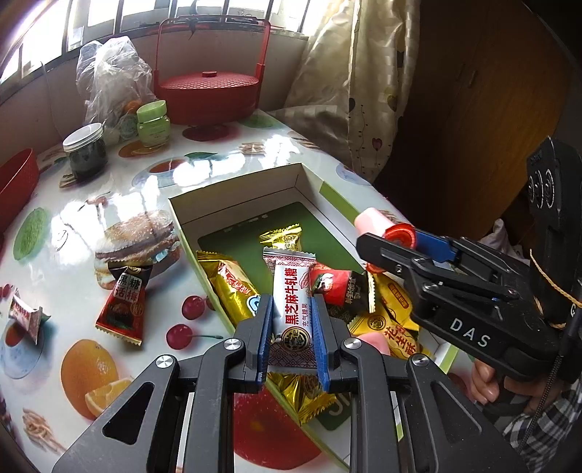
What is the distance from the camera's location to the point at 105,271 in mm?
148

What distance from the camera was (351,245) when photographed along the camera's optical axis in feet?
0.722

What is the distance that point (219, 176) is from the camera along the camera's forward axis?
253mm

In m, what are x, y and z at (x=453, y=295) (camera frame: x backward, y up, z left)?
(-0.075, -0.022, -0.070)

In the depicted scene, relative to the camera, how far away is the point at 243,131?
0.345 meters

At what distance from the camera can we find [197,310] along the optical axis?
151 mm

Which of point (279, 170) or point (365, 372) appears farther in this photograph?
point (279, 170)

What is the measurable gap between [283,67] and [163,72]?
1.246 feet

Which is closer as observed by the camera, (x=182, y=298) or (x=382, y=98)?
(x=182, y=298)

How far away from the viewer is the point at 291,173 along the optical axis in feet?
0.783

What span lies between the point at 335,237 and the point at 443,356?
156 mm

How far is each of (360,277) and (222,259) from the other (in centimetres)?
10.4

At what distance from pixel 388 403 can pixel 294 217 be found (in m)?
0.195

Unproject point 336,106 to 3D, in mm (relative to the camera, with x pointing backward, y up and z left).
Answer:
(-565, 414, -142)

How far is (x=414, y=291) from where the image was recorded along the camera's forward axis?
9.3 centimetres

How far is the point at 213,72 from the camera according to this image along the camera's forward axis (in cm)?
34.3

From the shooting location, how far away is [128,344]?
0.396 feet

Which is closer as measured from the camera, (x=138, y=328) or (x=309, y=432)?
(x=309, y=432)

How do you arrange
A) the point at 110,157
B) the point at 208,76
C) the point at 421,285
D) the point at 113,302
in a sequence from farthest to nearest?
the point at 208,76
the point at 110,157
the point at 113,302
the point at 421,285

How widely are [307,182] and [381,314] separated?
0.157 m

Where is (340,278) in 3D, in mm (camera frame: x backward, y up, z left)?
(-164, -26, -39)

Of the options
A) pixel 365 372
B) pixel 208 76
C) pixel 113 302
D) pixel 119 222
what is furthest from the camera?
pixel 208 76

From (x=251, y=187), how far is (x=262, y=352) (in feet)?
0.572
